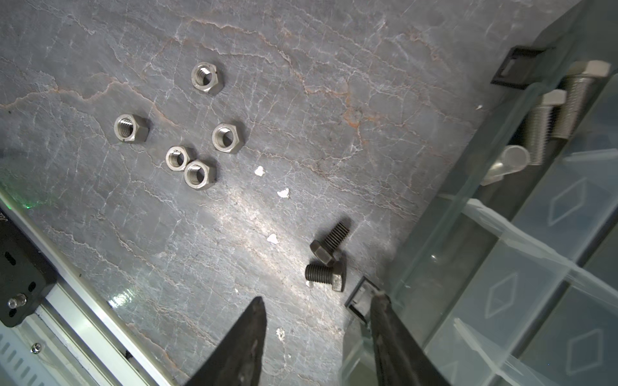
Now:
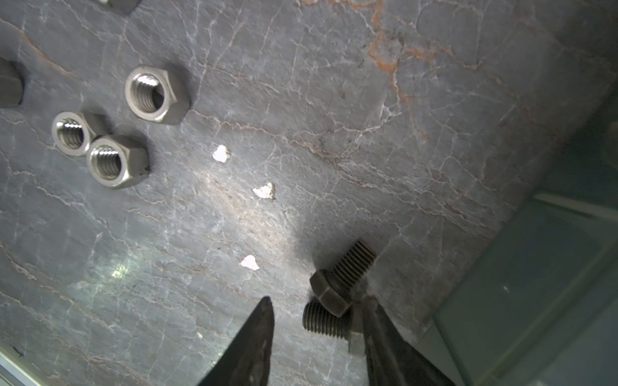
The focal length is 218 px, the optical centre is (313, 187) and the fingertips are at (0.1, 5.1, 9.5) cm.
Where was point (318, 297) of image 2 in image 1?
[314, 253]
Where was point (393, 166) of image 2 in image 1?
[359, 179]
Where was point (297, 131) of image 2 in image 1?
[304, 158]
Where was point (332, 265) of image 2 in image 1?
[324, 240]
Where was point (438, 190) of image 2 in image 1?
[385, 193]
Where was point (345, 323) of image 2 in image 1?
[330, 271]
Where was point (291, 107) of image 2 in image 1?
[301, 145]
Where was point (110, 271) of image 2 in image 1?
[182, 245]
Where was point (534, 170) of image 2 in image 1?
[438, 181]
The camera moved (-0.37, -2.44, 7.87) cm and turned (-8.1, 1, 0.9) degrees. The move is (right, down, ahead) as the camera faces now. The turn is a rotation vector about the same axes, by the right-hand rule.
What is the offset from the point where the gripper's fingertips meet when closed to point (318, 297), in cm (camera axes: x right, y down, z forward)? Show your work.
In image 1: (314, 253)
Lens distortion: small
Without the rotation = (314, 253) rotated by (8.1, -1, -0.9) degrees = (311, 221)
Shift in y = 221 - 297 = -76 px
Pixels from centre = 221 - 187 = 34 px
Depth = (focal length × move down - pixels from centre × move ahead) / shift = (218 × (-2.44) - 34 × 7.87) / (-76) = (-531.92 - 267.58) / (-76) = -799.5 / (-76) = 10.5 cm
Right of the camera ≈ 0.2 cm
Down from the camera ≈ 4.9 cm
Offset = (right, down, depth) - fingertips = (0.2, 4.9, 10.5) - (0.1, 5.1, 9.5) = (0.1, -0.2, 1.0) cm
Would the fingertips close on that exact spot? maybe
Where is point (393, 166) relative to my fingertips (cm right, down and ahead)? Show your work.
In image 1: (359, 179)
Lens distortion: small
Without the rotation = (359, 179) rotated by (8.1, -1, -0.9) degrees = (355, 147)
Shift in x = 355 - 393 = -38 px
Pixels from centre = 355 - 313 = 42 px
Depth = (focal length × move right - pixels from centre × move ahead) / shift = (218 × (-0.37) - 42 × 7.87) / (-38) = (-80.66 - 330.54) / (-38) = -411.2 / (-38) = 10.8 cm
Right of the camera = (x - centre x) × depth / focal length = (393 - 313) × 10.8 / 218 = 4.0 cm
Down from the camera = (y - centre y) × depth / focal length = (166 - 187) × 10.8 / 218 = -1.0 cm
Offset = (right, down, depth) - fingertips = (4.0, -1.0, 10.8) - (0.1, 5.1, 9.5) = (3.9, -6.1, 1.3) cm
Would the fingertips close on that exact spot? no
